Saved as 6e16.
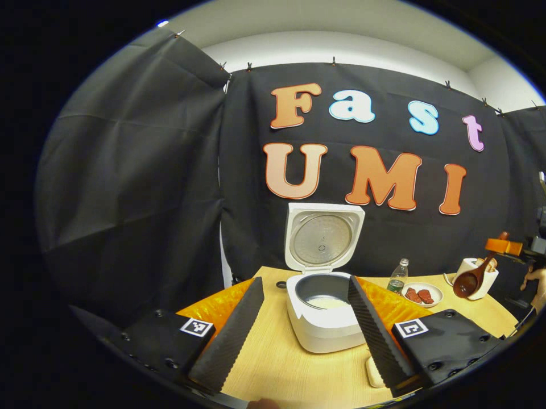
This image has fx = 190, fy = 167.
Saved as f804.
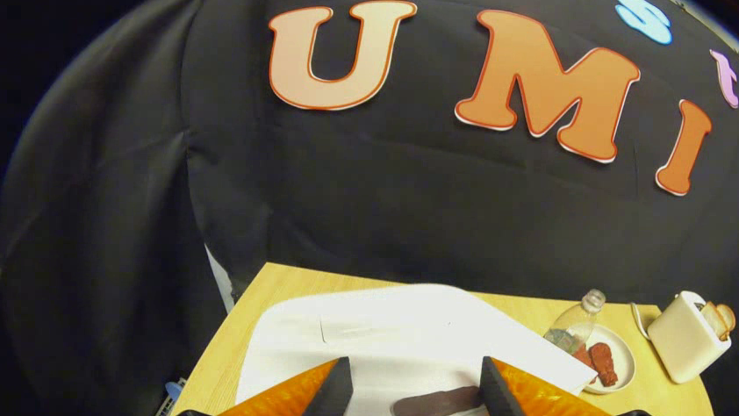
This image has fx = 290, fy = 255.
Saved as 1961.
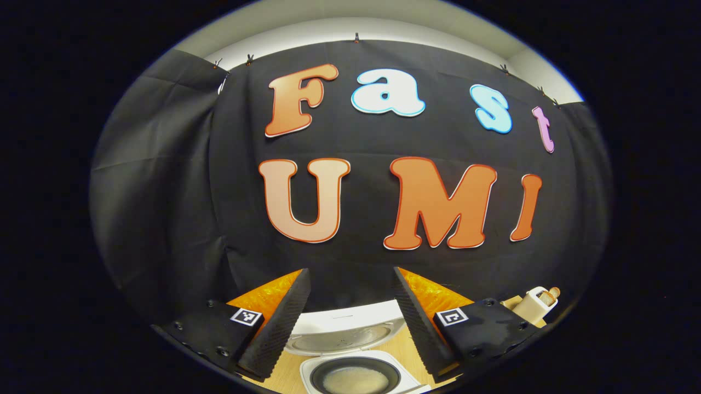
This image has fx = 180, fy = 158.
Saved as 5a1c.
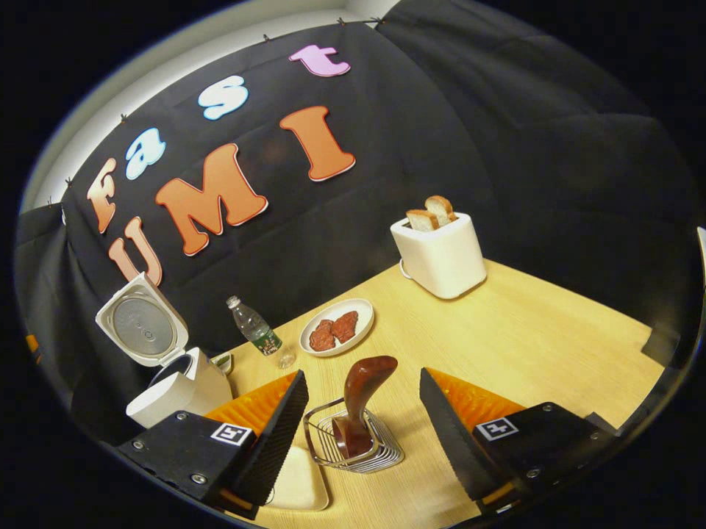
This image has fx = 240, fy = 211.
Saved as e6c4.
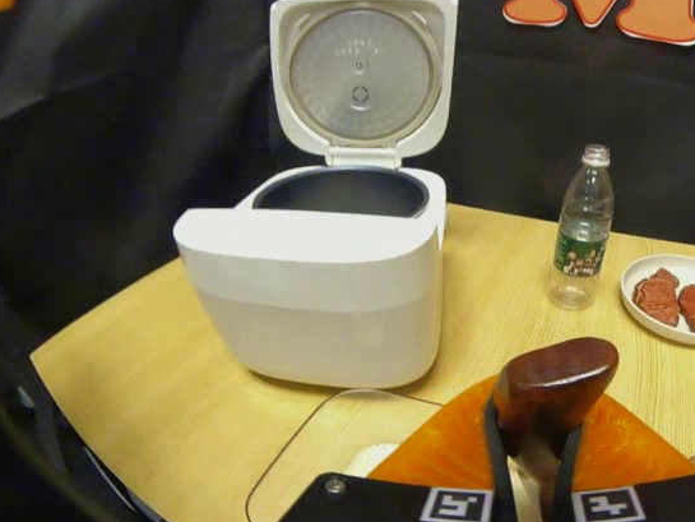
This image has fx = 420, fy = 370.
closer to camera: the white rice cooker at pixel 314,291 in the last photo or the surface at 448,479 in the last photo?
Looking at the white rice cooker at pixel 314,291 in the last photo and the surface at 448,479 in the last photo, the camera sits closer to the surface at 448,479 in the last photo.
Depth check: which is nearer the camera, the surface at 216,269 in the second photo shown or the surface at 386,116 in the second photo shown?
Of the surface at 216,269 in the second photo shown and the surface at 386,116 in the second photo shown, the one in front from the camera's view is the surface at 386,116 in the second photo shown.
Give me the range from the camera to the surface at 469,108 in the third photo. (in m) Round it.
The scene depth at the surface at 469,108 in the third photo is 0.41 m.
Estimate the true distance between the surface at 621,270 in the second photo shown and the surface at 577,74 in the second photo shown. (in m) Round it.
A straight line from the surface at 621,270 in the second photo shown to the surface at 577,74 in the second photo shown would be 0.60 m long.
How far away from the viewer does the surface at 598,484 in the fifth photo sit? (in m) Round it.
The camera's distance to the surface at 598,484 in the fifth photo comes out to 0.07 m.
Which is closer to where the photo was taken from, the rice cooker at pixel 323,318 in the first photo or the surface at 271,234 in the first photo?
The nearer to the camera, of the rice cooker at pixel 323,318 in the first photo and the surface at 271,234 in the first photo, is the rice cooker at pixel 323,318 in the first photo.
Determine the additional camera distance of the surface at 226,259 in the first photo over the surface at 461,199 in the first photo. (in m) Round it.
The front-to-back separation from the surface at 461,199 in the first photo back to the surface at 226,259 in the first photo is 0.52 m.
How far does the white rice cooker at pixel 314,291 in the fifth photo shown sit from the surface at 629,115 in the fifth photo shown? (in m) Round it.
The white rice cooker at pixel 314,291 in the fifth photo shown lies at a distance from the surface at 629,115 in the fifth photo shown of about 0.62 m.
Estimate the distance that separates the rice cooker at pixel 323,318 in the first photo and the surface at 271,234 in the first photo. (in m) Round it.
The distance separating the rice cooker at pixel 323,318 in the first photo and the surface at 271,234 in the first photo is roughly 0.70 m.
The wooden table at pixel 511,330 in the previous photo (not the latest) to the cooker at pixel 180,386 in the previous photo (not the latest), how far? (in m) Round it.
The segment joining the wooden table at pixel 511,330 in the previous photo (not the latest) and the cooker at pixel 180,386 in the previous photo (not the latest) has a length of 0.55 m.
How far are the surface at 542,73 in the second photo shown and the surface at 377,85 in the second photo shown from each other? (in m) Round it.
The vector from the surface at 542,73 in the second photo shown to the surface at 377,85 in the second photo shown has a length of 0.31 m.
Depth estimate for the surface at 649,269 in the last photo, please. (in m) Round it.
The range from the camera to the surface at 649,269 in the last photo is 0.46 m.
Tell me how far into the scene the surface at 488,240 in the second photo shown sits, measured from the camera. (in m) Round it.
The depth of the surface at 488,240 in the second photo shown is 0.59 m.
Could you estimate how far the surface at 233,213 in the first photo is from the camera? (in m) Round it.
The surface at 233,213 in the first photo is at a depth of 1.04 m.
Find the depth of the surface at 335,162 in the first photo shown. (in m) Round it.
The picture puts the surface at 335,162 in the first photo shown at a depth of 0.79 m.
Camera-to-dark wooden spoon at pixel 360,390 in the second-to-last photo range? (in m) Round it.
The dark wooden spoon at pixel 360,390 in the second-to-last photo sits 0.14 m from the camera.
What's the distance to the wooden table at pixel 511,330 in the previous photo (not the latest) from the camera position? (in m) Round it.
The wooden table at pixel 511,330 in the previous photo (not the latest) has a depth from the camera of 0.29 m.
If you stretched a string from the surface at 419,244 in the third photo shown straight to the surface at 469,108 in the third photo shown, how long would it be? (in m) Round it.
The vector from the surface at 419,244 in the third photo shown to the surface at 469,108 in the third photo shown has a length of 0.55 m.
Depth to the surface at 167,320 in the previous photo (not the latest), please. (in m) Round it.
The surface at 167,320 in the previous photo (not the latest) appears at a camera distance of 0.44 m.
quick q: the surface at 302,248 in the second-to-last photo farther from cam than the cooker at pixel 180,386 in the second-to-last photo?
yes
